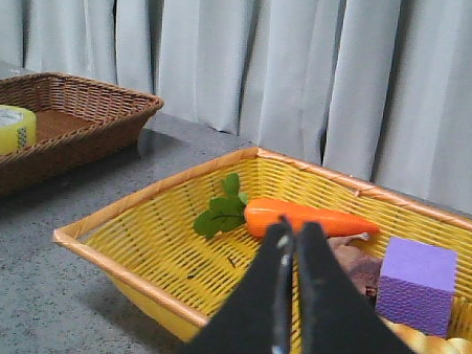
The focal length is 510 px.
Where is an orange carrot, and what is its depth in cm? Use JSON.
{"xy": [263, 213], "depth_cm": 53.4}
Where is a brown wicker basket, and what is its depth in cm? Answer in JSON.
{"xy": [67, 134], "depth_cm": 59.7}
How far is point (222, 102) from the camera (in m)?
0.85
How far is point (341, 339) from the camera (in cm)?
6.9
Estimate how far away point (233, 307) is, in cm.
7.8
